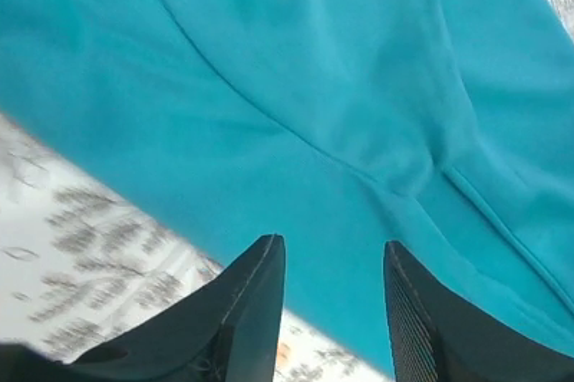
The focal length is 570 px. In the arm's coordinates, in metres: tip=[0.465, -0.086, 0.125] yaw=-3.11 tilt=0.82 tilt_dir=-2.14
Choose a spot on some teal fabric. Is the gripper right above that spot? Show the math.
Teal fabric: at (290, 33)
Going straight down, the gripper lands at: (200, 173)
Error right in the picture: about 0.043 m
Error up in the picture: about 0.058 m
Picture right, in the arm's axes = (cos(yaw), sin(yaw)) = (cos(-3.11), sin(-3.11)) = (-1.000, -0.032)
Picture up, in the arm's axes = (-sin(yaw), cos(yaw)) = (0.032, -1.000)
Move = error right * picture right + error up * picture up = 0.043 * (-1.000, -0.032) + 0.058 * (0.032, -1.000) = (-0.041, -0.059) m
Target = tip + move = (0.465, -0.086) + (-0.041, -0.059) = (0.424, -0.145) m
Distance to move = sqrt((-0.041)^2 + (-0.059)^2) = 0.072 m
Lined up (within 0.02 m)? 0.072 >= 0.02, so no
